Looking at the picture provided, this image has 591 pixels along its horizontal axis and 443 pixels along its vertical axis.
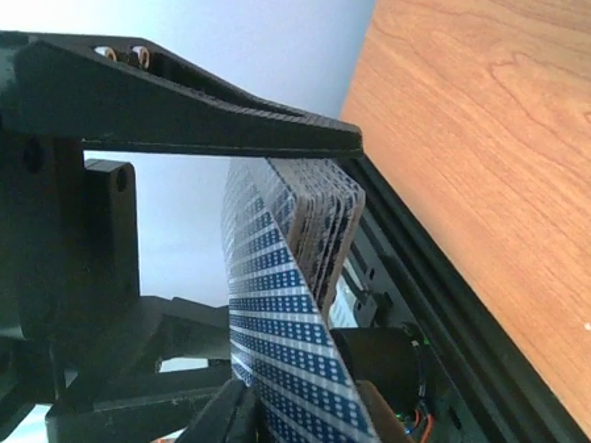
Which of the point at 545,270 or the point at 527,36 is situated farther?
the point at 527,36

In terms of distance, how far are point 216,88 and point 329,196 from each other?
6.1 centimetres

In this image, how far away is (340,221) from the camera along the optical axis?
0.327ft

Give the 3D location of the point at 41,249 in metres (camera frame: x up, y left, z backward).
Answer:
(-0.007, 0.060, -0.121)

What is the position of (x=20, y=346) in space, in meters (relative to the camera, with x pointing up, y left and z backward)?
(-0.032, 0.071, -0.132)

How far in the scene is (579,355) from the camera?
9.56 inches

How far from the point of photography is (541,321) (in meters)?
0.267

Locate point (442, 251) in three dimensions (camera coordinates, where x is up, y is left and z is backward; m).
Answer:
(-0.021, -0.101, -0.352)

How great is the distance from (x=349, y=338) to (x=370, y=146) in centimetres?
19.0

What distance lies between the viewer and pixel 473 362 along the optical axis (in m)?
0.320

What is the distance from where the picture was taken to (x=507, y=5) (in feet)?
1.009

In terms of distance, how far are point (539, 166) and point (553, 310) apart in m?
0.077

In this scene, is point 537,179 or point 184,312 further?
point 537,179

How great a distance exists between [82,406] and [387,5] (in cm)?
41.9

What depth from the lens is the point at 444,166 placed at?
358 millimetres

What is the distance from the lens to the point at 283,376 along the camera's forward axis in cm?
8.3

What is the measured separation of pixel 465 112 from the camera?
33.8 centimetres

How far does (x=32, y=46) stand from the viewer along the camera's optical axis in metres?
0.101

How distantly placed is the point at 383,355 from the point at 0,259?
272mm

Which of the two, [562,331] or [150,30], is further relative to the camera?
[150,30]

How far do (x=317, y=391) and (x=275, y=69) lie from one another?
50.1 centimetres

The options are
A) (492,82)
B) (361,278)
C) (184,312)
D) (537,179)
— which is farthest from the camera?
(361,278)

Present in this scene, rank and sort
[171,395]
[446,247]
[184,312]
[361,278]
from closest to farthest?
[171,395] → [184,312] → [446,247] → [361,278]
